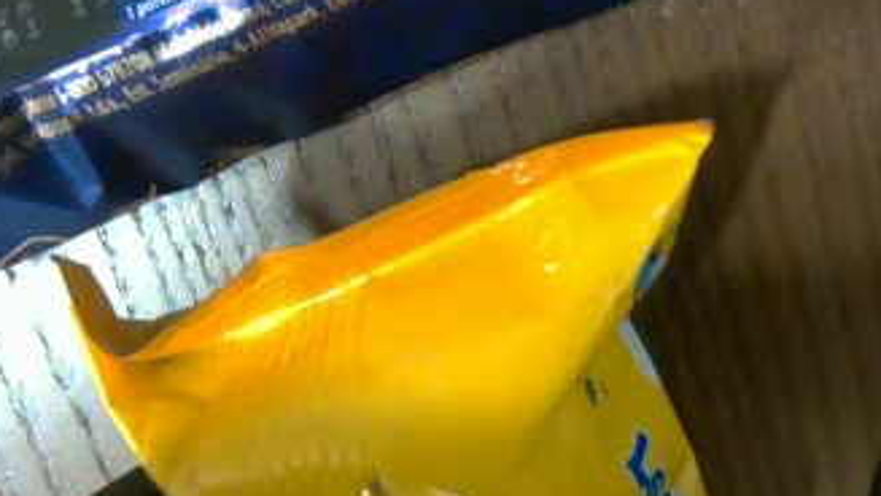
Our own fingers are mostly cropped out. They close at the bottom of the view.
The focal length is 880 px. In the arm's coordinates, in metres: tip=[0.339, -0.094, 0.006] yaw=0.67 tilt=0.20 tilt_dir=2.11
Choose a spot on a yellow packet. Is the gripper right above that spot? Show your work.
Yellow packet: at (397, 416)
Spot straight below the gripper: (541, 480)
Gap right in the picture ≈ -0.012 m
Gap up in the picture ≈ 0.019 m
Picture right, in the arm's axes = (cos(yaw), sin(yaw)) = (cos(0.67), sin(0.67)) = (0.784, 0.621)
Picture up, in the arm's axes = (-sin(yaw), cos(yaw)) = (-0.621, 0.784)
Move = gap right × picture right + gap up × picture up = -0.012 × (0.784, 0.621) + 0.019 × (-0.621, 0.784) = (-0.021, 0.007) m
New position = tip + move = (0.339, -0.094) + (-0.021, 0.007) = (0.318, -0.087) m
Distance to move = √((-0.021)² + 0.007²) = 0.022 m
Lined up (within 0.02 m)? 0.022 ≥ 0.02, so no
